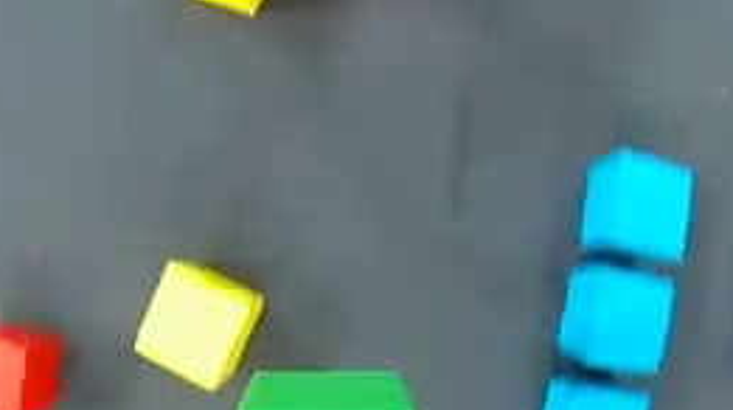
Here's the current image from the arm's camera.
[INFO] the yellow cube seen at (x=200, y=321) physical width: 33 millimetres.
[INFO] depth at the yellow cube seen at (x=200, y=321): 182 millimetres.
